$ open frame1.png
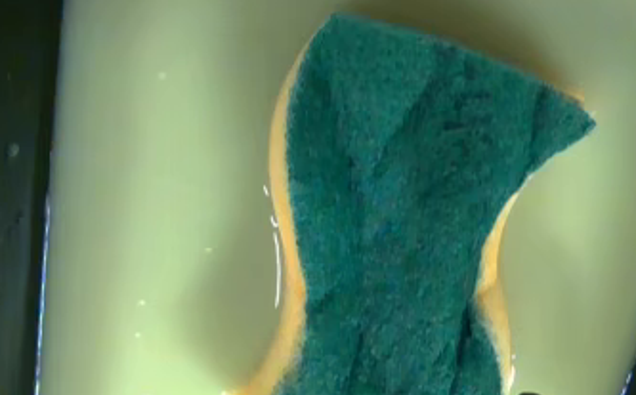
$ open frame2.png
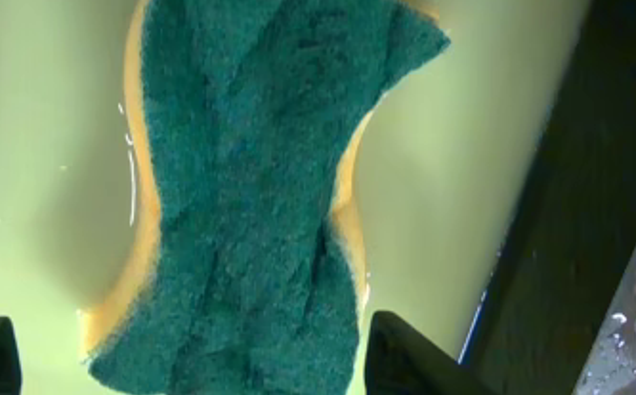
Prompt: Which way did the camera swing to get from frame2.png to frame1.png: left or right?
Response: left

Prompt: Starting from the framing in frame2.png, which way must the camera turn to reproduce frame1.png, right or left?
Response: left

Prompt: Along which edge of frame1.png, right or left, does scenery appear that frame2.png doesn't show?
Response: left

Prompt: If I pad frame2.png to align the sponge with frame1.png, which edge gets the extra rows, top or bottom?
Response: top

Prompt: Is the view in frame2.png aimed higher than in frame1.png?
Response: no

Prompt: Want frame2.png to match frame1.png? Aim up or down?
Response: up

